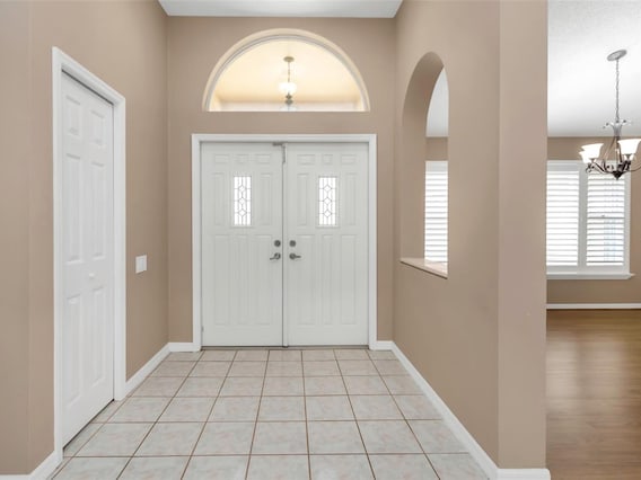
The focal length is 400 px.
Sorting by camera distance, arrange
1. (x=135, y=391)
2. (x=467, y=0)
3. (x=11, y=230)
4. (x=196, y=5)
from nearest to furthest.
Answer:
(x=11, y=230) < (x=467, y=0) < (x=135, y=391) < (x=196, y=5)

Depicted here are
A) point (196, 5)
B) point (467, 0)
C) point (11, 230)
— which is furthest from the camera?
point (196, 5)

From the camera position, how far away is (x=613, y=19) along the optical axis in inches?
123

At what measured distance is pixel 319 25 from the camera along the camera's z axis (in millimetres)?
3861

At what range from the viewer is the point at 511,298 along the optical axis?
1878 mm

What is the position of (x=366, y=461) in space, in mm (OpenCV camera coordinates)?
(241, 1166, 2102)

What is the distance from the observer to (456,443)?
7.44 feet

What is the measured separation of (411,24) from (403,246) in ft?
6.17

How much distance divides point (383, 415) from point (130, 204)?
2.36m

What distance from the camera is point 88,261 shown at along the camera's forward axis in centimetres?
249

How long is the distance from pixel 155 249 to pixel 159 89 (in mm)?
1457

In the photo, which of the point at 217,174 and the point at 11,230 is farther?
the point at 217,174

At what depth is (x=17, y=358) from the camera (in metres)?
1.84

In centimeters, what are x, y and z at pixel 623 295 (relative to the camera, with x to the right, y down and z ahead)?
(475, 87, 622)

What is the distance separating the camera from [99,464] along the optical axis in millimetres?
2079

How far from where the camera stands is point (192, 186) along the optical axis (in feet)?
12.7

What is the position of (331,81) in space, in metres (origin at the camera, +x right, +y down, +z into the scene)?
(0.11, -1.62, 4.09)

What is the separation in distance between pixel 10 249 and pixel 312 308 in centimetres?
266

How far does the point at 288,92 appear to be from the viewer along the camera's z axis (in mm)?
4026

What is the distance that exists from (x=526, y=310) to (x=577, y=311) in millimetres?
5173

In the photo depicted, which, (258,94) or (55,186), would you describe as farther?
(258,94)

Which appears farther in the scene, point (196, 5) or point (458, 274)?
point (196, 5)

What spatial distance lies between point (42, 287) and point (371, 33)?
3.51m
